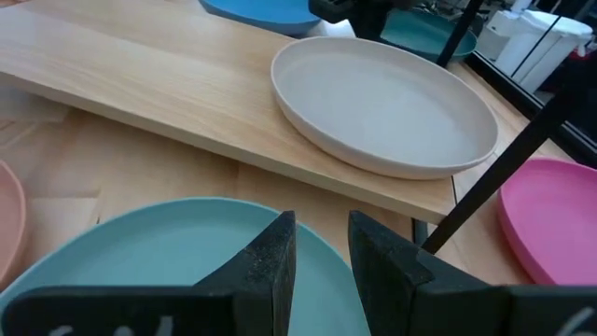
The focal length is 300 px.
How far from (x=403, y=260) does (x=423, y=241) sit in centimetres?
17.3

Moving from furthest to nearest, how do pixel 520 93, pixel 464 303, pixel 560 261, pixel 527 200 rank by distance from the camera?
pixel 520 93, pixel 527 200, pixel 560 261, pixel 464 303

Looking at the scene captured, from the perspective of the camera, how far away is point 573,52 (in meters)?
2.087

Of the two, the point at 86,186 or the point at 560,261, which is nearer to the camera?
the point at 86,186

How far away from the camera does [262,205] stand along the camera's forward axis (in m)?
0.203

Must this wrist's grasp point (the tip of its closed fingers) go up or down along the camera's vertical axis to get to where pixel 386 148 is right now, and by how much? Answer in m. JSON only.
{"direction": "up", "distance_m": 0.034}

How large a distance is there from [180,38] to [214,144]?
0.512 feet

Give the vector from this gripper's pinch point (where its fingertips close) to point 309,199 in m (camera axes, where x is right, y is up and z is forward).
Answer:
(-0.001, -0.005, 0.128)

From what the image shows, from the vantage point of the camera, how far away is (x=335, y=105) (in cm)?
25.7

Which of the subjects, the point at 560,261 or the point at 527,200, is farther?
the point at 527,200

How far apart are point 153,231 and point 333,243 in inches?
4.69

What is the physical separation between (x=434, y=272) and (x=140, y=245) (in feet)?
0.581

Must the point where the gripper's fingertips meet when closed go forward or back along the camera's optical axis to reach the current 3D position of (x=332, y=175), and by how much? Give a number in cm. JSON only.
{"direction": "forward", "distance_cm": 8.7}

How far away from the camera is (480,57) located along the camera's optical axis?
18.97 inches

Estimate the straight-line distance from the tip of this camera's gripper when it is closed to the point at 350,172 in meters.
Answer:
0.095

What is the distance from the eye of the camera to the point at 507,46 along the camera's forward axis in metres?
2.092

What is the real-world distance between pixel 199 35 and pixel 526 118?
0.425m

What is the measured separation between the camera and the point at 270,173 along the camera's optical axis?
249mm

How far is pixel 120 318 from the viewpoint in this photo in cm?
3.6

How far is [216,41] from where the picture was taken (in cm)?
30.5

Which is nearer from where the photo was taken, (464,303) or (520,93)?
(464,303)

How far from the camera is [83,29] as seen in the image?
269mm

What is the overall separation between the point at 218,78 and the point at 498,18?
3.758 m

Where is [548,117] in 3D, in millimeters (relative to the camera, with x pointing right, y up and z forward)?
(110, 23, 131)

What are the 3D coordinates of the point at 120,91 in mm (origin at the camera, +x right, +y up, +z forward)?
(-127, 56, 217)

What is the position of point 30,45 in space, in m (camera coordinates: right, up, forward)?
(-0.209, 0.097, 0.235)

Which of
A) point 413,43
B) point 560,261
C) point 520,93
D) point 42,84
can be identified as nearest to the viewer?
point 42,84
